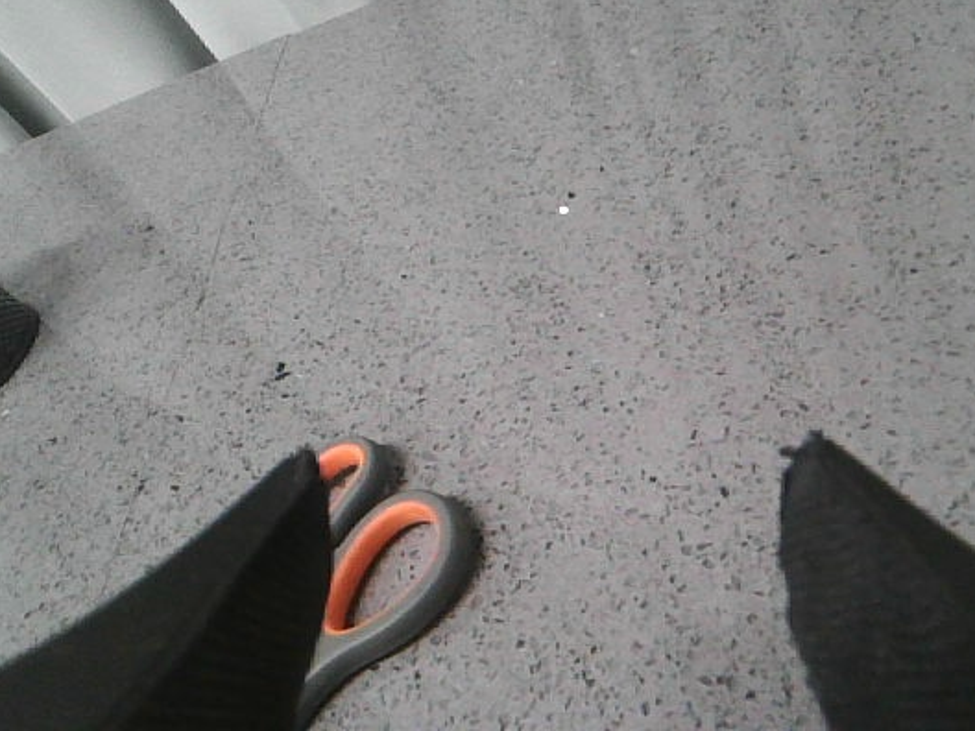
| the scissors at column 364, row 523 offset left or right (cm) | left by 5.8 |
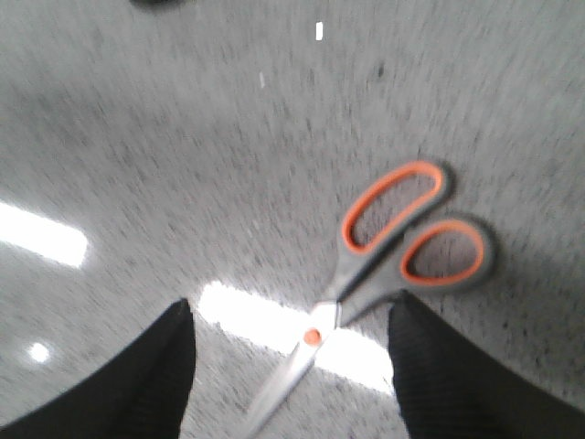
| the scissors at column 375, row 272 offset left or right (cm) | right by 4.5 |
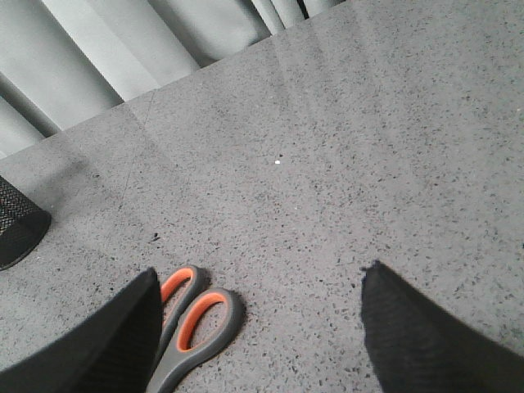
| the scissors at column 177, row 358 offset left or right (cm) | left by 5.4 |
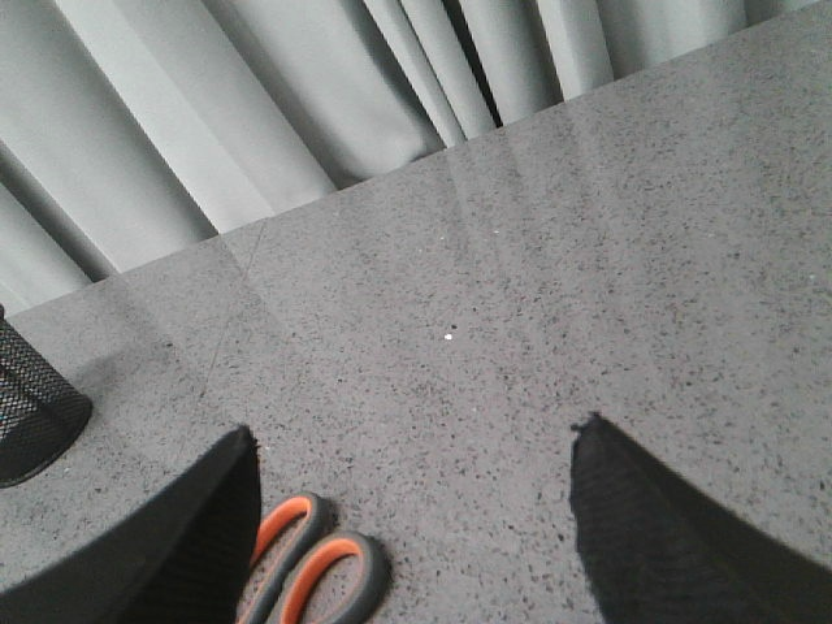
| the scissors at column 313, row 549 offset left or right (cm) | left by 4.5 |
